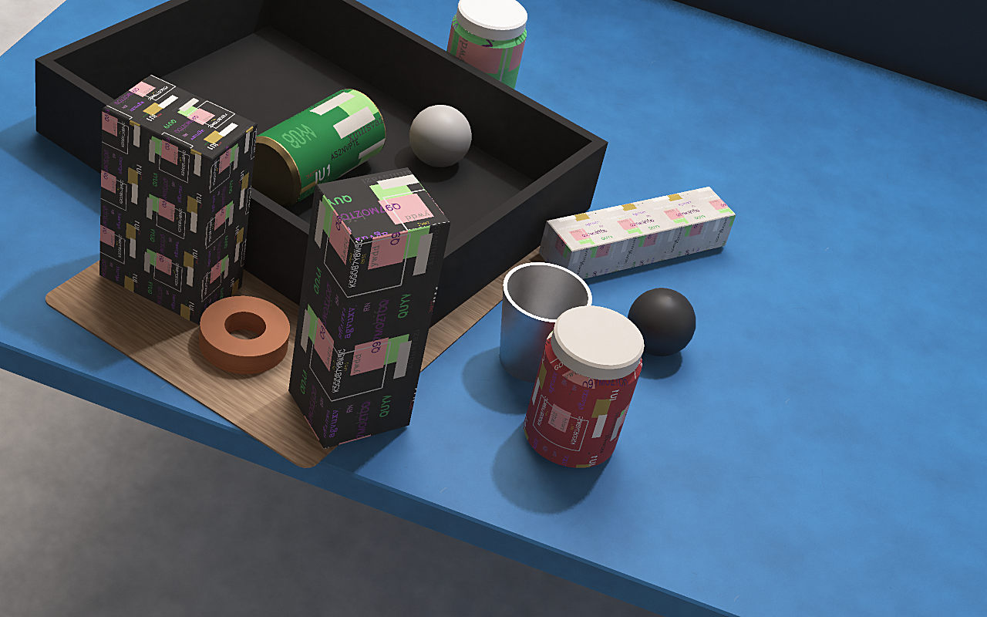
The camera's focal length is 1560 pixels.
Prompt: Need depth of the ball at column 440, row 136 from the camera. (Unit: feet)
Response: ~4.6 ft

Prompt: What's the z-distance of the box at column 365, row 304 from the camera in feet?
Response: ~3.5 ft

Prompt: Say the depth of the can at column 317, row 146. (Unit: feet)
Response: ~4.4 ft

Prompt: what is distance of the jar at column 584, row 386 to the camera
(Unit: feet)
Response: ~3.7 ft

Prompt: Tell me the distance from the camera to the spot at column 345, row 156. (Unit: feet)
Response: ~4.4 ft

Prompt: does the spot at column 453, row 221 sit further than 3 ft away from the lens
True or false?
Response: True

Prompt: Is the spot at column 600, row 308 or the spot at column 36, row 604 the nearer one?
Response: The spot at column 600, row 308

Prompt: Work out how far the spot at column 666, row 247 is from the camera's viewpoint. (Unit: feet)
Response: ~4.5 ft

